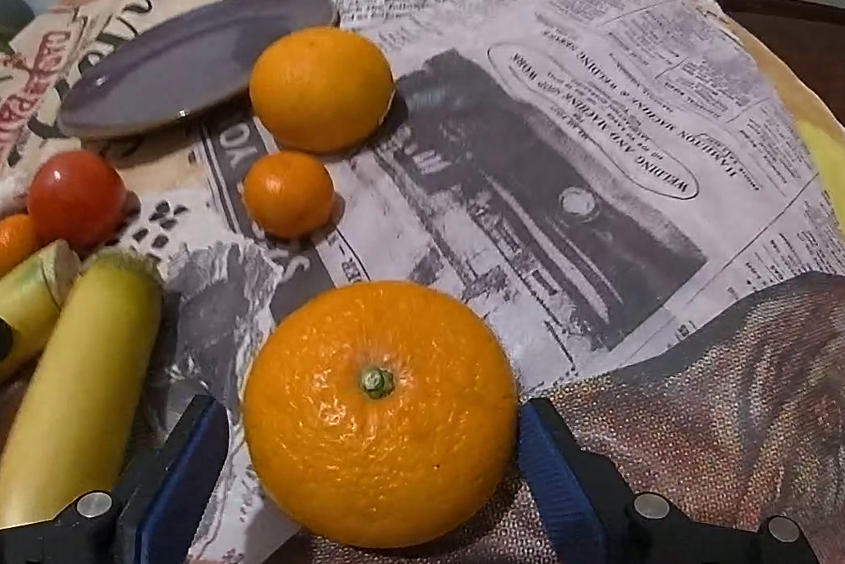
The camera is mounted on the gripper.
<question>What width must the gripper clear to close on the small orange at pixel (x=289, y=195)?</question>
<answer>0.034 meters.</answer>
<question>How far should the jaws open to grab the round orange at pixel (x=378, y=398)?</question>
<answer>0.062 meters.</answer>
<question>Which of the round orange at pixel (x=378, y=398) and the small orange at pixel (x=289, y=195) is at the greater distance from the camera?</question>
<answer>The small orange.</answer>
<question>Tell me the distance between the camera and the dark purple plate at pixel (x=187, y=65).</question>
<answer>0.301 meters.</answer>
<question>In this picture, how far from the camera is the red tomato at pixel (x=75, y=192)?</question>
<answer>0.194 meters.</answer>
